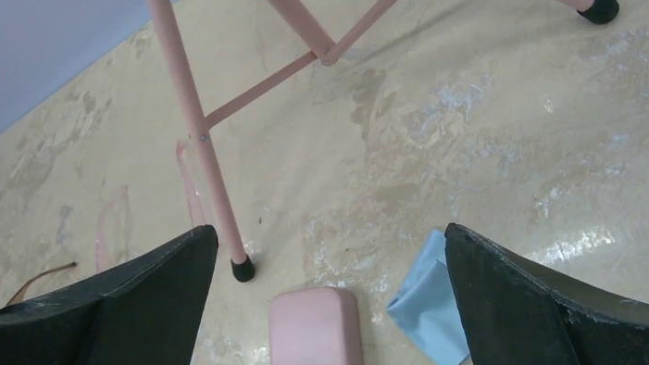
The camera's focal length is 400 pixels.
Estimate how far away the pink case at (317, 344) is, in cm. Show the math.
Real size ≈ 7.2 cm
Edge pixels: (270, 347), (360, 343)
Size in pixels = √((360 − 270)² + (347 − 343)²) = 90 px
Distance from the camera = focal length × real size ÷ size in pixels = 400 × 7.2 ÷ 90 = 32.0 cm
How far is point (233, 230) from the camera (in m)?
0.342
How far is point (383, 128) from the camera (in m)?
0.365
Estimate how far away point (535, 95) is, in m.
0.310
